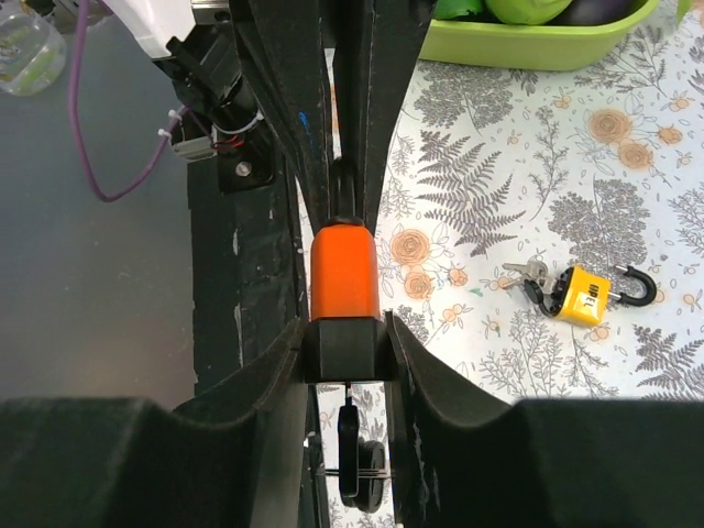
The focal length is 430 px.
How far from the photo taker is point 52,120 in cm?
61.7

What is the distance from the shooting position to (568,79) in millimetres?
460

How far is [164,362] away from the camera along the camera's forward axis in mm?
469

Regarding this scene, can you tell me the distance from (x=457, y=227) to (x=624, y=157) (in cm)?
17.7

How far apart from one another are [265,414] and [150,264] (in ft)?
1.625

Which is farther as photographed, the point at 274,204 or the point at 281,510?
the point at 274,204

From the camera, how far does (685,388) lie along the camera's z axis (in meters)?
0.359

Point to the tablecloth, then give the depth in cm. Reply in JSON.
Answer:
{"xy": [495, 176], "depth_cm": 44.7}

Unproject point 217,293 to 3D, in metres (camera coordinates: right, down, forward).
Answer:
(-0.150, 0.027, 0.478)

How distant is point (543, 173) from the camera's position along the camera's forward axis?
0.437 metres

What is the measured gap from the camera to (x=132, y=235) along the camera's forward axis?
0.526 m

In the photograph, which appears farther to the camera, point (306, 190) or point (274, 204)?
point (274, 204)

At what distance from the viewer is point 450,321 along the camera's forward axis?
41.6 cm

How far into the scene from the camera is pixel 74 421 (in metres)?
0.033

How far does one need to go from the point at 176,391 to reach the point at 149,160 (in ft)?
0.976

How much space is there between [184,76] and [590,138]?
409mm

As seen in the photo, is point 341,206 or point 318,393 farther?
point 318,393

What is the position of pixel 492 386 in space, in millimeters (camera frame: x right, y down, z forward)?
(127, 107, 392)
